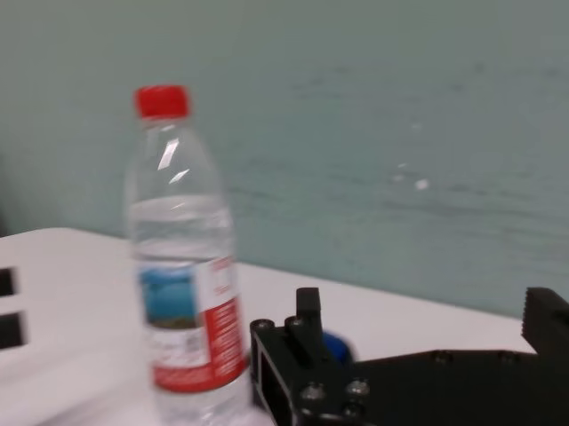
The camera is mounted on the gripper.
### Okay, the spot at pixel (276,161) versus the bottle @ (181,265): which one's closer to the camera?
The bottle @ (181,265).

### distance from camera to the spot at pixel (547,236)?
About 0.476m.

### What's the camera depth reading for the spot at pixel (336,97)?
About 0.576m.

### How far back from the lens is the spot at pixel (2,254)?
About 0.829m.

